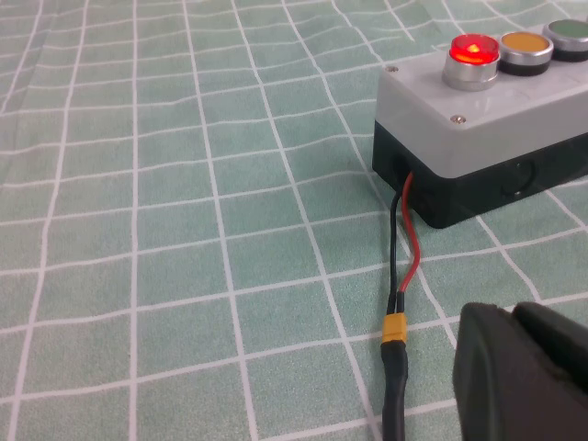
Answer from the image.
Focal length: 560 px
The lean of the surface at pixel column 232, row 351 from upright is 90°.
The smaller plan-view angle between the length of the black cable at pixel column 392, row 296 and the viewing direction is 11°.
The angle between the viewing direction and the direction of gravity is 47°.
